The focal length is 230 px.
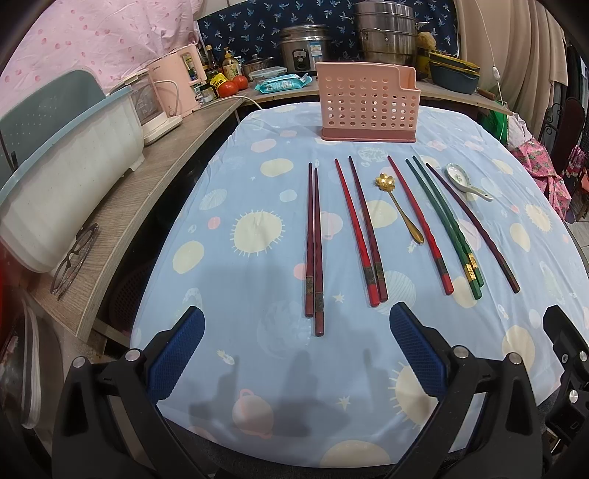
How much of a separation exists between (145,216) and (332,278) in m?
0.276

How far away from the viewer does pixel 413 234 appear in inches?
8.97

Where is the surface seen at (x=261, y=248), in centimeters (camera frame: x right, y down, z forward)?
(-3.8, 1.0, 25.0)

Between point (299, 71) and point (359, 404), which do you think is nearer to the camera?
point (359, 404)

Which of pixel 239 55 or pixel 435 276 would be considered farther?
pixel 239 55

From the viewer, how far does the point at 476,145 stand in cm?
34.6

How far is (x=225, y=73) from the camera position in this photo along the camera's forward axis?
2.900 feet

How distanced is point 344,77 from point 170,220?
59.2cm

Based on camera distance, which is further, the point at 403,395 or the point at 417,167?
the point at 417,167

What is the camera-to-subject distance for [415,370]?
7.7cm

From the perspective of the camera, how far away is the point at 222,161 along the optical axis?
39.6cm

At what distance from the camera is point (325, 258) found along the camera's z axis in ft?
0.754

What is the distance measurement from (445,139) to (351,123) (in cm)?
21.7

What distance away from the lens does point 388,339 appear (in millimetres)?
166

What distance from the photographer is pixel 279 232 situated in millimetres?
260

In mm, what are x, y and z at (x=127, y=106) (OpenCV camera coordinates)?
(-340, -268, 303)

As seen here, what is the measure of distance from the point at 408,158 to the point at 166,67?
728mm

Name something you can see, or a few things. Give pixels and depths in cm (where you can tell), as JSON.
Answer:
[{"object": "pink kettle", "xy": [176, 86], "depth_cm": 48.3}, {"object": "white tub", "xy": [62, 165]}, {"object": "dark maroon stick", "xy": [478, 225], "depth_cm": 21.8}, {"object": "white ceramic spoon", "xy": [464, 181], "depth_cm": 27.2}, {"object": "single red stick", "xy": [427, 235], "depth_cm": 22.1}, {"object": "pink perforated utensil holder", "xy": [369, 106], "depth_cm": 32.6}]
